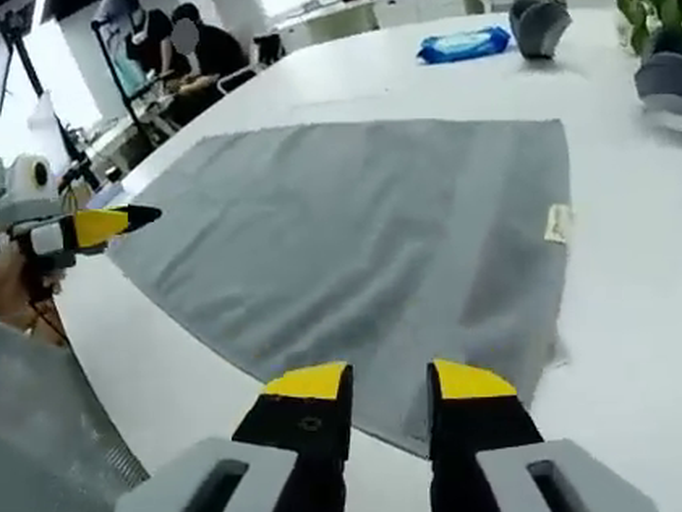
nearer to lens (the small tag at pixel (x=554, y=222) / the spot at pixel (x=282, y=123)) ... the small tag at pixel (x=554, y=222)
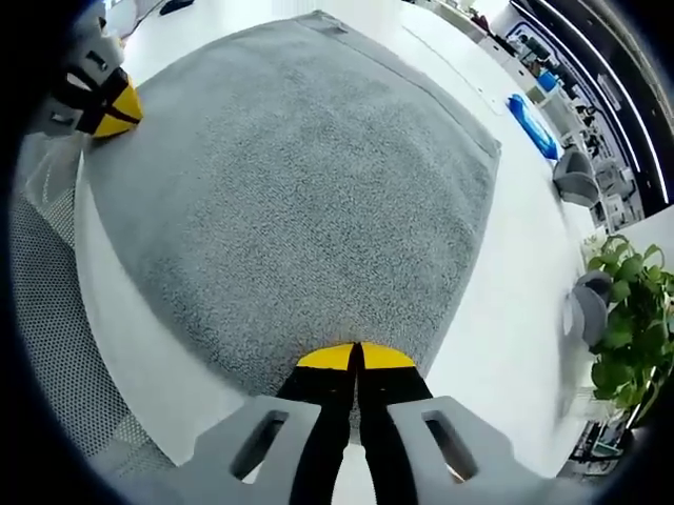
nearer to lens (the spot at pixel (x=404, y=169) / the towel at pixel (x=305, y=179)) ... the towel at pixel (x=305, y=179)
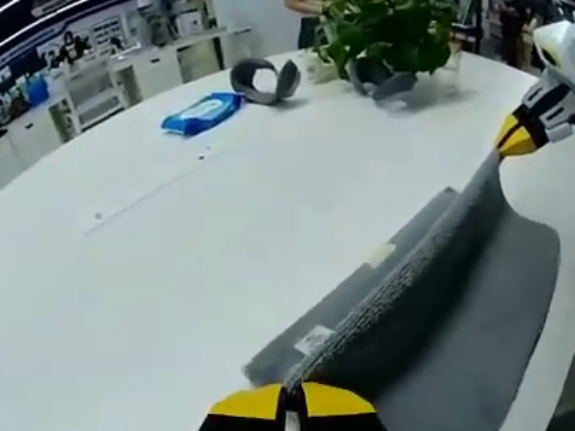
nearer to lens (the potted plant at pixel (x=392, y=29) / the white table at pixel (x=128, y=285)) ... the white table
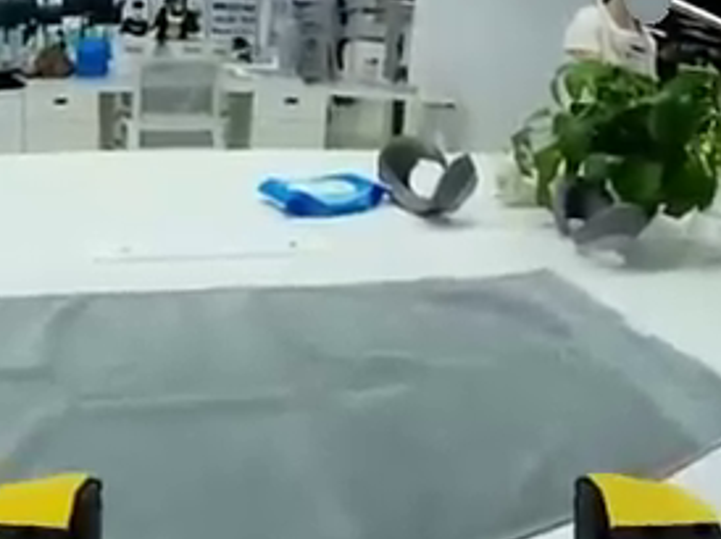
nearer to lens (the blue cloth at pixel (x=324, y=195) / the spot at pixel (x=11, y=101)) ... the blue cloth at pixel (x=324, y=195)
